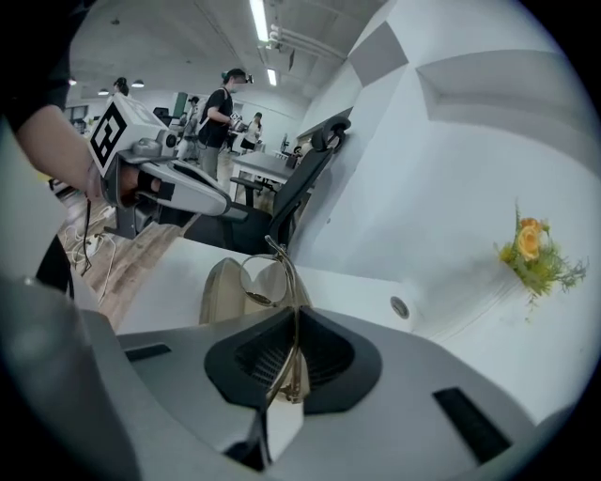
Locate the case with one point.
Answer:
(218, 293)

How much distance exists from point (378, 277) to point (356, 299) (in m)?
0.281

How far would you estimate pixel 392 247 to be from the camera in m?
0.474

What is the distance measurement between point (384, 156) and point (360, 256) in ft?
1.436

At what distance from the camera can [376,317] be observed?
0.859 feet

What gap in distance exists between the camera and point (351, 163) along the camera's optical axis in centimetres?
51.9

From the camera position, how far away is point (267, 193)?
293.2 centimetres

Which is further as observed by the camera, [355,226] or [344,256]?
[344,256]

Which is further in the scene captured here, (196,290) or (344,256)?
(344,256)

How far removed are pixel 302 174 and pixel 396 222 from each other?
0.455 metres

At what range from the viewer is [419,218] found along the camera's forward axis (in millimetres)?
394

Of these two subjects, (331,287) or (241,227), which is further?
(241,227)

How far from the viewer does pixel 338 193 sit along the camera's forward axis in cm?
56.9

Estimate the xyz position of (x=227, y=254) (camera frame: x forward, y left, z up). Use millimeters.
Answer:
(264, 145, -33)

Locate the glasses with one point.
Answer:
(263, 280)

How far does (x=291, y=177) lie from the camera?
0.879 m

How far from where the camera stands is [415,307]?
32.4cm

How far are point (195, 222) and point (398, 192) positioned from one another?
41.58 inches

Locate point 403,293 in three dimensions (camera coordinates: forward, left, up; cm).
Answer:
(36.2, -31.3, -17.1)
